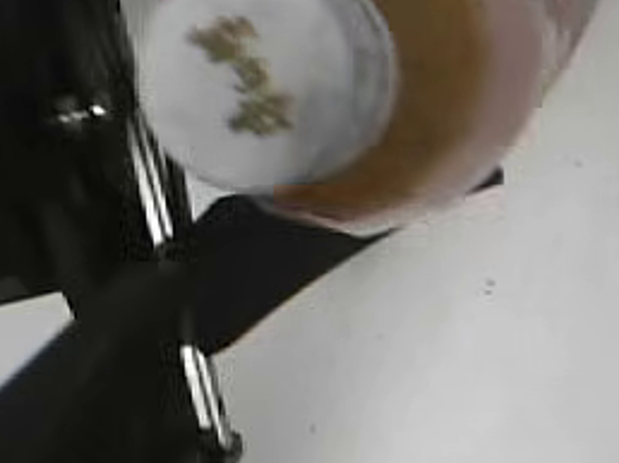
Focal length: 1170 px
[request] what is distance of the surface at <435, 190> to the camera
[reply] 17.3 centimetres
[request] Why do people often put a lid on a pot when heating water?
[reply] A lid traps heat and steam, so the water boils faster.
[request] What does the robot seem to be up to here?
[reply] It seems to be handling or reaching for a round container above a light surface.
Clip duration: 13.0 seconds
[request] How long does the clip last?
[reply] 13.0 seconds
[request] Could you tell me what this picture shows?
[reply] It is a blurry close-up of a round container with a yellowish-brown mark on its pale end, next to black and metallic gripper parts over a whitish surface.
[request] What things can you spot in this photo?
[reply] A round container with a whitish end and a brownish side, black gripper parts with shiny metal pieces, and a pale surface.
